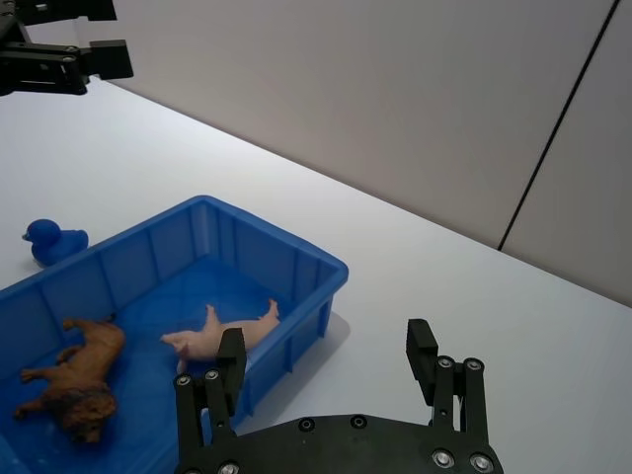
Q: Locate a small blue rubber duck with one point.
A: [52, 241]
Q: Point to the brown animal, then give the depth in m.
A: [73, 371], 0.26 m
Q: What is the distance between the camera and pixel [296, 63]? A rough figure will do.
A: About 0.56 m
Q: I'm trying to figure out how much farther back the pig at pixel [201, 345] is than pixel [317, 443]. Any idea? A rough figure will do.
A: About 0.20 m
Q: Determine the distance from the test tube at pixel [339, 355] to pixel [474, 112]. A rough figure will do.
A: Can't see any test tube
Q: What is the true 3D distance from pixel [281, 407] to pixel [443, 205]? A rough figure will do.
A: About 0.35 m
